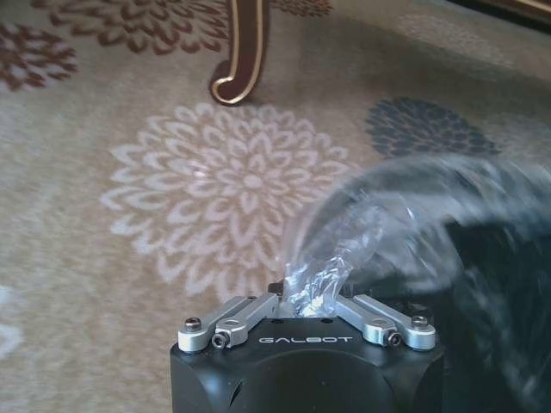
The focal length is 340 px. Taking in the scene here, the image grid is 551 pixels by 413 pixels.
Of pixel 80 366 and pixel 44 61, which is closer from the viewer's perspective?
pixel 80 366

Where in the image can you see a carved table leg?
(245,52)

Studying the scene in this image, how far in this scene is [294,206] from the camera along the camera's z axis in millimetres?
566

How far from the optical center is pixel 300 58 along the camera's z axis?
2.877 feet

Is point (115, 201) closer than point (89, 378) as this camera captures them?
No

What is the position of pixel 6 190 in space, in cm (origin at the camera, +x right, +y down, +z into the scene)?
(-36.9, -2.8, 45.6)

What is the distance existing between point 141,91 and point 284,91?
0.995ft

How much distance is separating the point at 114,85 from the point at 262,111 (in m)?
0.285

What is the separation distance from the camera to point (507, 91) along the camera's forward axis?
1077 millimetres

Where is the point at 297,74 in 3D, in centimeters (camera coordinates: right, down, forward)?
(4.7, -33.2, 82.2)

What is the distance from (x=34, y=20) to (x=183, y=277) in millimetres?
663

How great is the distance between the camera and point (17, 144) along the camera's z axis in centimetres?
50.4

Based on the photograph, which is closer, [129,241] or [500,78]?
[129,241]

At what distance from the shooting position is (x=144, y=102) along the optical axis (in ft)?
2.061

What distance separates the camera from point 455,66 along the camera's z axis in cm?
109.7

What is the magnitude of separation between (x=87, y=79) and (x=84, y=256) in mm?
381

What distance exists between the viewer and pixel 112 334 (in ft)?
1.257

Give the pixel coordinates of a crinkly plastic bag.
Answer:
(387, 224)

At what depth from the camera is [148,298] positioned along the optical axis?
0.417m
